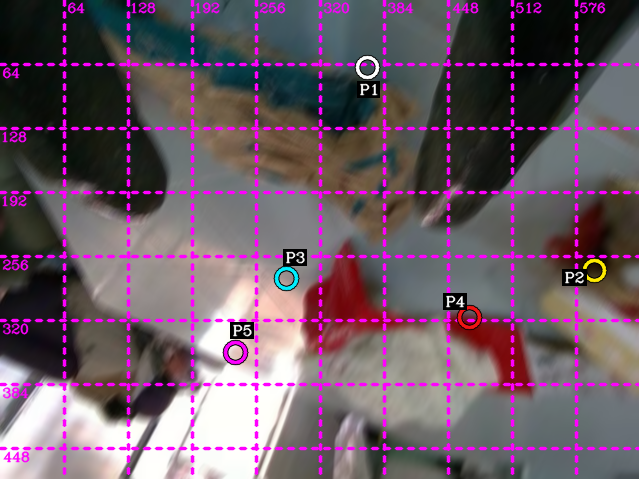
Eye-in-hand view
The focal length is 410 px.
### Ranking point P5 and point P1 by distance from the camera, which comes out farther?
point P5

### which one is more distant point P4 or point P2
point P4

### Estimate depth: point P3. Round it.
36 centimetres

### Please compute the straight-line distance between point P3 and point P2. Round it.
24 centimetres

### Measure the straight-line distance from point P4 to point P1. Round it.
21 centimetres

